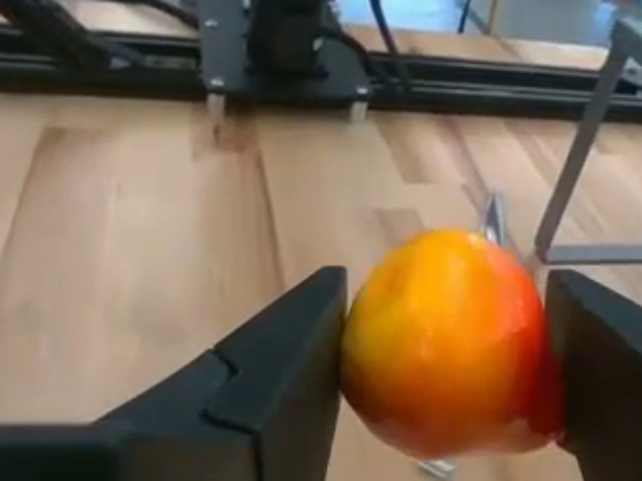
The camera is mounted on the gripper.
1. Where would you grab the round orange fruit at pixel (450, 370), its left or right side, to pull it in toward the middle of the image?
left
2. Is a small leftward camera yaw a good way to centre the round orange fruit at pixel (450, 370)?
no
